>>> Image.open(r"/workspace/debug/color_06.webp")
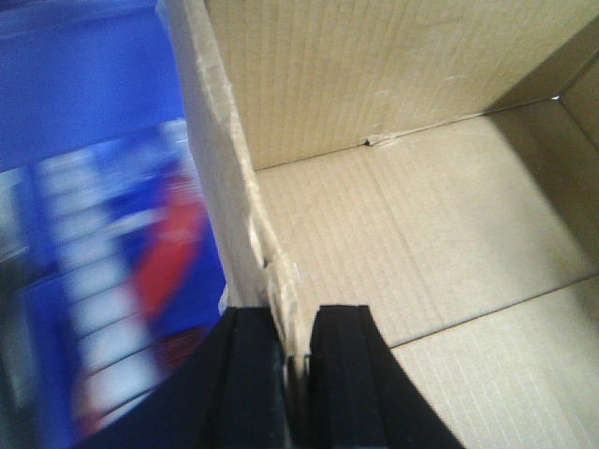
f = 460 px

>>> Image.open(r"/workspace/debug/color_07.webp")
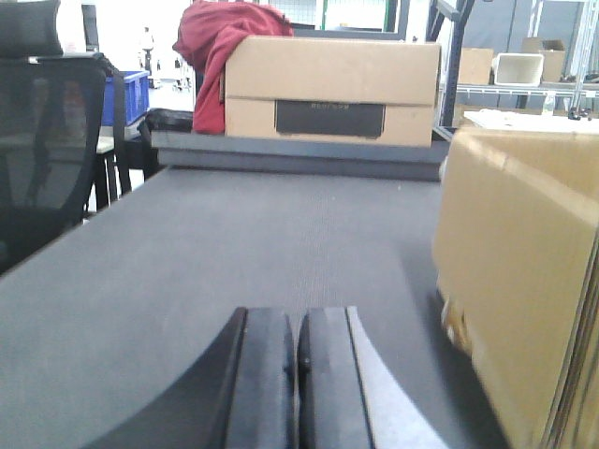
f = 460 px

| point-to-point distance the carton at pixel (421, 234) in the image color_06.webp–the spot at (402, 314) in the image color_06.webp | 0.060m |
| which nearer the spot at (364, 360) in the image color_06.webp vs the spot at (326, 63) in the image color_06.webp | The spot at (364, 360) in the image color_06.webp |
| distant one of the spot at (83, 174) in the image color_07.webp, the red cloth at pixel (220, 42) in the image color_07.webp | The spot at (83, 174) in the image color_07.webp |
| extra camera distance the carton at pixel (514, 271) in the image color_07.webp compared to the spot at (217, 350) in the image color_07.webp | 0.239m |
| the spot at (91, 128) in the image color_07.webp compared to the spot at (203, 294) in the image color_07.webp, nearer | The spot at (203, 294) in the image color_07.webp |
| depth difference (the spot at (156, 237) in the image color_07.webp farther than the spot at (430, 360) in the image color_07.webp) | 0.250m |
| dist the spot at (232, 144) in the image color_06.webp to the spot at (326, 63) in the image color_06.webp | 0.168m |
